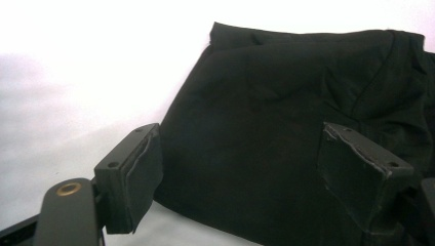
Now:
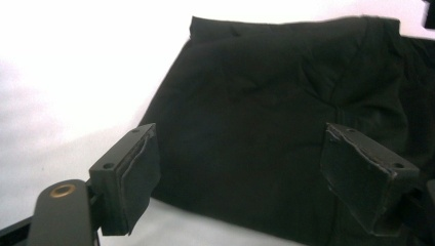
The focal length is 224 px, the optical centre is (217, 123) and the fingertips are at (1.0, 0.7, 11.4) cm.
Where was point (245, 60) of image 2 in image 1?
[267, 69]
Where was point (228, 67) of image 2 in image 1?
[250, 75]
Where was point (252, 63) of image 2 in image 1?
[274, 72]
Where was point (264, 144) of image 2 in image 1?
[283, 156]
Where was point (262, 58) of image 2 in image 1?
[283, 68]
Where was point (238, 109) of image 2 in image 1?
[257, 119]
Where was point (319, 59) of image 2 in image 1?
[343, 72]
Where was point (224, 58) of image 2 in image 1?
[245, 67]
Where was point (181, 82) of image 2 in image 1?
[201, 89]
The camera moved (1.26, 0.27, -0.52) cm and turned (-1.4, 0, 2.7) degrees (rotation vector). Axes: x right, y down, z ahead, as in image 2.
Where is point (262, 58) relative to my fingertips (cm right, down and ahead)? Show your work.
Match in image 1: (283, 68)
Lens distortion: small
Without the rotation = (283, 68) rotated by (1.4, 0, -2.7) degrees = (281, 59)
Shift in x = 281 - 262 = 19 px
Pixels from centre = 281 - 217 = 64 px
Depth = (focal length · move right - pixels from centre · move ahead) / shift = (224 · 1.26 - 64 · (-0.52)) / 19 = (282.24 - (-33.28)) / 19 = 315.52 / 19 = 16.6 cm
Right of the camera = (x - centre x) · depth / focal length = (262 - 217) · 16.6 / 224 = 3.3 cm
Down from the camera = (y - centre y) · depth / focal length = (58 - 123) · 16.6 / 224 = -4.8 cm
From the fingertips = (right, down, depth) - fingertips = (3.3, -4.8, 16.6) - (1.0, 0.7, 11.4) = (2.3, -5.5, 5.2) cm
Between the fingers? no
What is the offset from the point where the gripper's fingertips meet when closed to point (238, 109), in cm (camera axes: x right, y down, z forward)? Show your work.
Match in image 1: (257, 119)
Lens distortion: small
Without the rotation = (257, 119) rotated by (1.4, 0, -2.7) degrees = (257, 112)
Shift in x = 257 - 238 = 19 px
Pixels from centre = 257 - 217 = 40 px
Depth = (focal length · move right - pixels from centre · move ahead) / shift = (224 · 1.26 - 40 · (-0.52)) / 19 = (282.24 - (-20.8)) / 19 = 303.04 / 19 = 15.9 cm
Right of the camera = (x - centre x) · depth / focal length = (238 - 217) · 15.9 / 224 = 1.5 cm
Down from the camera = (y - centre y) · depth / focal length = (109 - 123) · 15.9 / 224 = -1.0 cm
From the fingertips = (right, down, depth) - fingertips = (1.5, -1.0, 15.9) - (1.0, 0.7, 11.4) = (0.5, -1.7, 4.5) cm
Between the fingers? no
